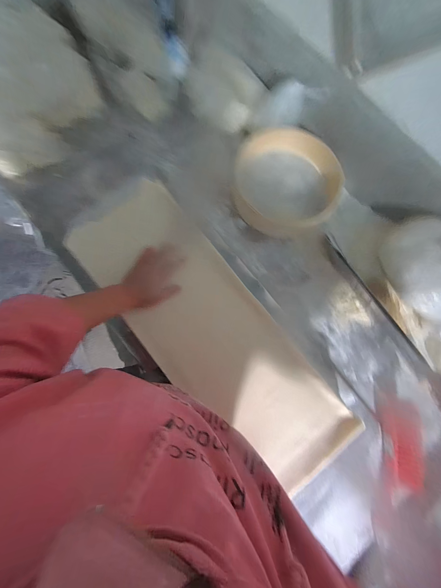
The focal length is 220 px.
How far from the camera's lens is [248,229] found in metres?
0.654

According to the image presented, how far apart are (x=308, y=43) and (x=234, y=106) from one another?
0.722ft

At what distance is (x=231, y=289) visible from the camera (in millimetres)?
499

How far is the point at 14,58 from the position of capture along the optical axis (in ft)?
1.896

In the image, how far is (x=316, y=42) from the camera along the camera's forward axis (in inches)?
20.74

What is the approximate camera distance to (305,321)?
23.66 inches

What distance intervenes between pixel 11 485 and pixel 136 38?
905 mm

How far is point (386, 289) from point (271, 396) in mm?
428

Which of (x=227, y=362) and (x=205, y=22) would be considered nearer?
(x=227, y=362)

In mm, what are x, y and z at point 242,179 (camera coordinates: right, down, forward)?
(66, -340, 649)

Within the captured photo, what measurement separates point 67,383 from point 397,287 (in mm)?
711

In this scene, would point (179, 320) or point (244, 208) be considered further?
point (244, 208)

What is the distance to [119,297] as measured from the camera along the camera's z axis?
0.414 meters

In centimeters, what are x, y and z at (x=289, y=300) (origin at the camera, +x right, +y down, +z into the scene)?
(19.4, 1.8, 60.8)

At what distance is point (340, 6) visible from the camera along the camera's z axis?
16.18 inches

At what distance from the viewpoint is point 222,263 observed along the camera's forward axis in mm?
499

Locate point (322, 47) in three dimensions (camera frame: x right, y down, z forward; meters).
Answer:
(0.246, -0.592, 0.524)

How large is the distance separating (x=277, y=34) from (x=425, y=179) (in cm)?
53.5

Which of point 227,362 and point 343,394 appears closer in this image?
point 227,362

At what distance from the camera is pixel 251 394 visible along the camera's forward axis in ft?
1.501

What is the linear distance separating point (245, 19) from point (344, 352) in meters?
0.948

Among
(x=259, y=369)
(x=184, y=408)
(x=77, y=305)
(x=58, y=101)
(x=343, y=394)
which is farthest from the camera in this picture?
(x=58, y=101)

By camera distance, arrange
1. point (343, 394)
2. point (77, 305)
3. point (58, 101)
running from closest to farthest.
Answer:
point (77, 305) → point (343, 394) → point (58, 101)
